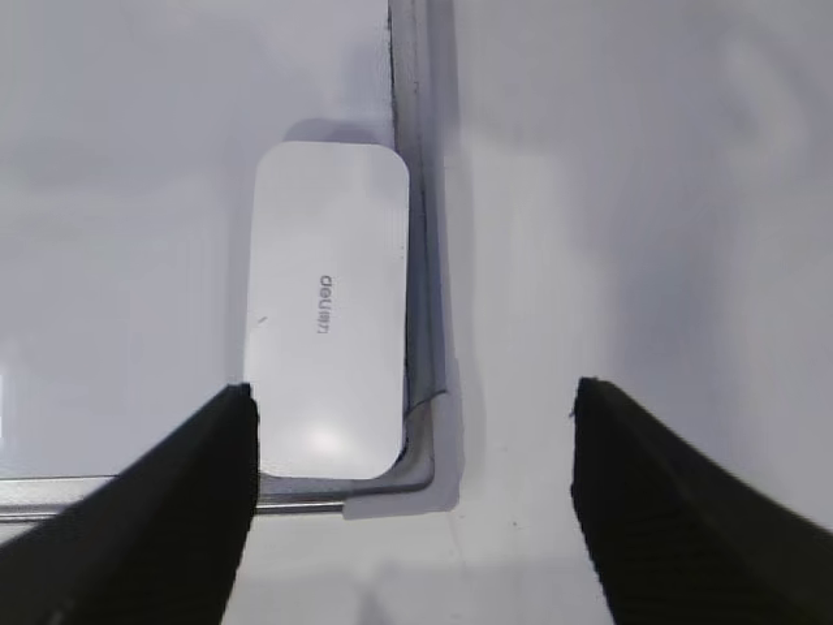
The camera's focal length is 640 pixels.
Q1. Does the blackboard @ [132, 156] lie closer than 0.38 m to the tips of the claw? Return JSON.
A1. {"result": true}

Q2. How far must the end effector move forward until its tips are level with the white eraser @ [327, 324] (m)? Return JSON.
A2. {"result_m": 0.122}

Q3. How far do I shift left or right to line up with the white eraser @ [327, 324] (m)? Return JSON. Use signs: + is right.
A3. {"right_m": -0.031}

